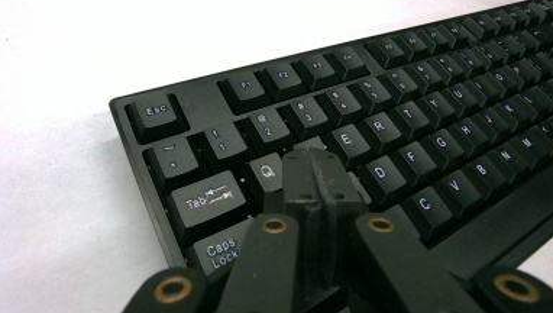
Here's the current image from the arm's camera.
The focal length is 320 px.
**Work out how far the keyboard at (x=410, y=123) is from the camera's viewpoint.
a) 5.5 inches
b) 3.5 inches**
a

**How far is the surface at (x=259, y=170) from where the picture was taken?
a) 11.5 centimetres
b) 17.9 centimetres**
a

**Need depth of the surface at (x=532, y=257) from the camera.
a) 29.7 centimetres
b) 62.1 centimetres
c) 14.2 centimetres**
c

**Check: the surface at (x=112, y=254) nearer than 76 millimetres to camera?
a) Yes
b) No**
b

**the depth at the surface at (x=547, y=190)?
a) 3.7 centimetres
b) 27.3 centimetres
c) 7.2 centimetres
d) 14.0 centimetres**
d

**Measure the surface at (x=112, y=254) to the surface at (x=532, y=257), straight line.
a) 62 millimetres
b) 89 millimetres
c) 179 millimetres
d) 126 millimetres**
c

